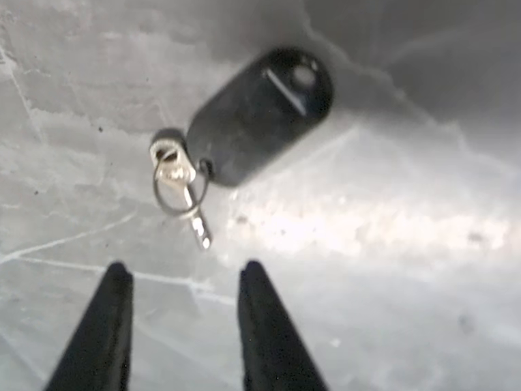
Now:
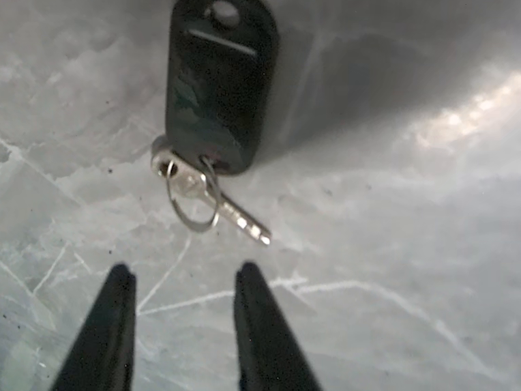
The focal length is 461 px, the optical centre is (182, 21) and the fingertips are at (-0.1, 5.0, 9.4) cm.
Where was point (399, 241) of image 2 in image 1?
[307, 288]
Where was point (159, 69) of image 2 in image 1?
[215, 82]
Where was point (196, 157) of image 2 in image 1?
[199, 158]
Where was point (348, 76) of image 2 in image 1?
[355, 162]
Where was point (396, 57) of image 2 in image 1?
[394, 168]
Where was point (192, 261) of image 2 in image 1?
[117, 234]
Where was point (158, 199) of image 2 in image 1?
[129, 173]
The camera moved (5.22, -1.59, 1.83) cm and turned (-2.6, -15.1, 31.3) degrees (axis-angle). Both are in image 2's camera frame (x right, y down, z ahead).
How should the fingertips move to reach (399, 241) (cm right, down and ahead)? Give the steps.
Match in image 1: (307, 288)
Lens distortion: small
Without the rotation = (307, 288) rotated by (2.6, 15.1, -31.3) degrees = (580, 149)
Disparity in x = 580 - 399 = 181 px
Pixels from centre = 580 - 182 = 398 px
Depth = (focal length × move right - pixels from centre × move ahead) / disparity = (461 × 5.22 - 398 × 1.83) / 181 = (2406.42 - 728.34) / 181 = 1678.08 / 181 = 9.3 cm
Right of the camera ≈ 4.4 cm
Down from the camera ≈ 4.2 cm
From the fingertips = (right, down, depth) - fingertips = (4.4, 4.2, 9.3) - (-0.1, 5.0, 9.4) = (4.5, -0.8, -0.1) cm
Between the fingers? maybe
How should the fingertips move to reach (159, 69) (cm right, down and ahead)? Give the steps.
Match in image 1: (215, 82)
Lens distortion: small
Without the rotation = (215, 82) rotated by (2.6, 15.1, -31.3) degrees = (359, 4)
Disparity in x = 359 - 159 = 200 px
Pixels from centre = 359 - 182 = 177 px
Depth = (focal length × move right - pixels from centre × move ahead) / disparity = (461 × 5.22 - 177 × 1.83) / 200 = (2406.42 - 323.91) / 200 = 2082.51 / 200 = 10.4 cm
Right of the camera = (x - centre x) × depth / focal length = (159 - 182) × 10.4 / 461 = -0.5 cm
Down from the camera = (y - centre y) × depth / focal length = (69 - 21) × 10.4 / 461 = 1.1 cm
From the fingertips = (right, down, depth) - fingertips = (-0.5, 1.1, 10.4) - (-0.1, 5.0, 9.4) = (-0.4, -3.9, 1.0) cm
Between the fingers? no
